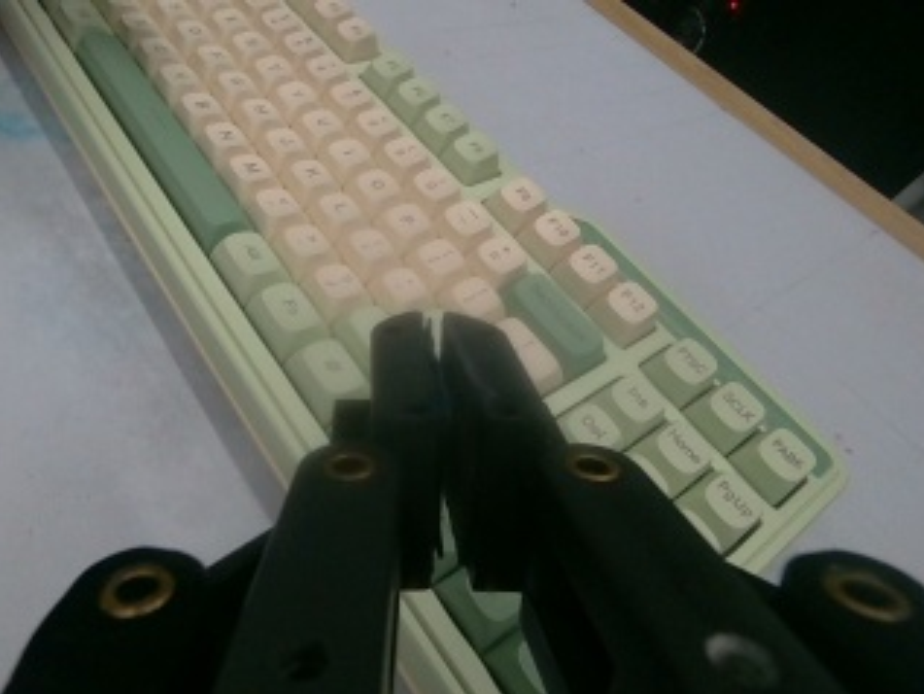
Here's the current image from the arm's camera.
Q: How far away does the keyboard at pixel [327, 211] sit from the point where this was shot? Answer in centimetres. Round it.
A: Roughly 21 centimetres from the viewpoint.
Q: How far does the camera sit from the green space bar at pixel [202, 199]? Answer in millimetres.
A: The camera is 206 millimetres from the green space bar at pixel [202, 199].
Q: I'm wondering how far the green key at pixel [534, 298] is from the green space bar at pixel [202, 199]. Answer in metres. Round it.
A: Straight line: 0.11 metres.
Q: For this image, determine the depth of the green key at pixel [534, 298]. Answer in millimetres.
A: The green key at pixel [534, 298] sits about 206 millimetres away.
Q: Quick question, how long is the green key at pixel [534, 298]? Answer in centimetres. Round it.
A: It comes to about 4 centimetres.
